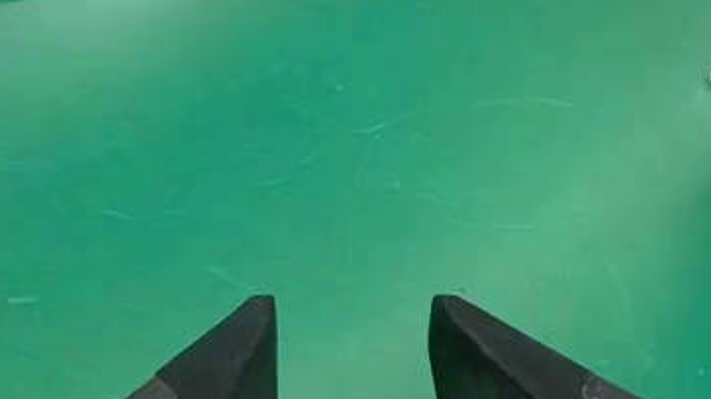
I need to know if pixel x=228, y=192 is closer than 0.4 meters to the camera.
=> Yes.
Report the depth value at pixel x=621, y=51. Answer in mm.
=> 406 millimeters.
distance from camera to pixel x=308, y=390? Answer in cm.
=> 18.9 centimeters.
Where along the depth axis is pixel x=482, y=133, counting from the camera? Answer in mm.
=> 302 millimeters.
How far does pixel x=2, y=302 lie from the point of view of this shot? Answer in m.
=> 0.173 meters.
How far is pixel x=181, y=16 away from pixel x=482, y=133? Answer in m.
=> 0.149 meters.
